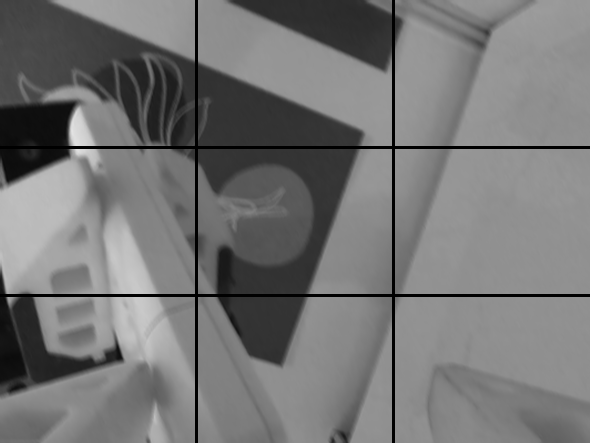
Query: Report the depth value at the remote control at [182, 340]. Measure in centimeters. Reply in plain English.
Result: Roughly 8.8 cm from the viewpoint.
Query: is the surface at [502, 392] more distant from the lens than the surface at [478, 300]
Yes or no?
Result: no
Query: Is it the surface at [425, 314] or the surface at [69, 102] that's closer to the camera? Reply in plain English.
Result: The surface at [69, 102], by the look of it.
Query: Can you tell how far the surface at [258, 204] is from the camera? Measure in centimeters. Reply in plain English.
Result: Estimated at 70.7 cm.
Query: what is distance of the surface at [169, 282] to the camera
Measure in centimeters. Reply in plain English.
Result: 9.6 cm from the camera.
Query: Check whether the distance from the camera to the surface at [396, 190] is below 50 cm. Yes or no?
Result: no
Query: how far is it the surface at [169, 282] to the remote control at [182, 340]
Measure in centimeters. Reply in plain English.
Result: My estimate is 1.5 cm.
